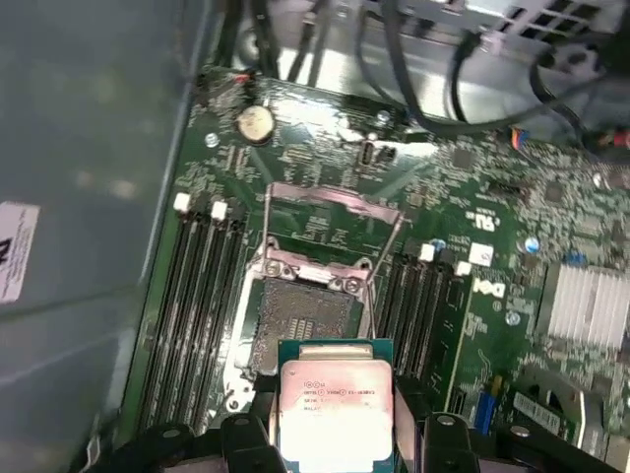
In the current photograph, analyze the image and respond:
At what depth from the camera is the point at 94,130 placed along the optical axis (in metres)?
0.14

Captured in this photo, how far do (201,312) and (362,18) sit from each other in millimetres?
206

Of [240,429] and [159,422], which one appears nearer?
[240,429]

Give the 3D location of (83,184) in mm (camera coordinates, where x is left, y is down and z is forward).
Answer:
(86, -21, 144)

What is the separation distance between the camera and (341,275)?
0.731ft

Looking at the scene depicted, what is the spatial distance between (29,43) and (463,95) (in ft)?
0.74

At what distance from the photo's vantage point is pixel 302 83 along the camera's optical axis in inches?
9.66

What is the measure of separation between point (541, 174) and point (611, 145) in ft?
0.14

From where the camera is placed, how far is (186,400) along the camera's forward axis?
22.3 centimetres

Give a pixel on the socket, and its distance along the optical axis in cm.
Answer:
[306, 313], 22.4 cm

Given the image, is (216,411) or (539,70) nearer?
(216,411)

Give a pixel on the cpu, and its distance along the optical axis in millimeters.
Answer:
[335, 404], 148 millimeters

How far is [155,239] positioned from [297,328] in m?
0.10

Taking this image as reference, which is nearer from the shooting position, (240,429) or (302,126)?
(240,429)

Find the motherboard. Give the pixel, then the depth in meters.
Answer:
(512, 197), 0.231 meters

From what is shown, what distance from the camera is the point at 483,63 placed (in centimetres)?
24.6

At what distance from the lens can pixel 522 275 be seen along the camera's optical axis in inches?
9.05

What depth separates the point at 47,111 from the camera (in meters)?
0.12

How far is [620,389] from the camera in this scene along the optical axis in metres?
0.23

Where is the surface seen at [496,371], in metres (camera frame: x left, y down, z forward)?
(-0.108, 0.076, 0.229)
